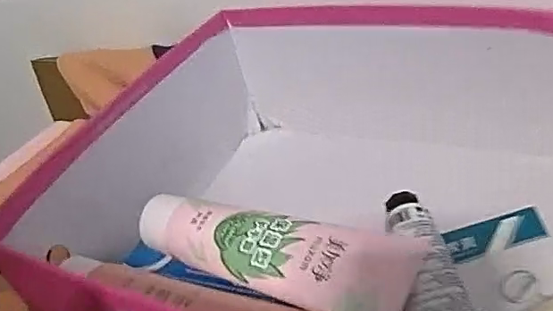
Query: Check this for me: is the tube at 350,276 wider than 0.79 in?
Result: yes
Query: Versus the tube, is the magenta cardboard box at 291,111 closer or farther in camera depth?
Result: farther
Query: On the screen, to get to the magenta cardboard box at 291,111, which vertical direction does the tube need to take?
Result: up
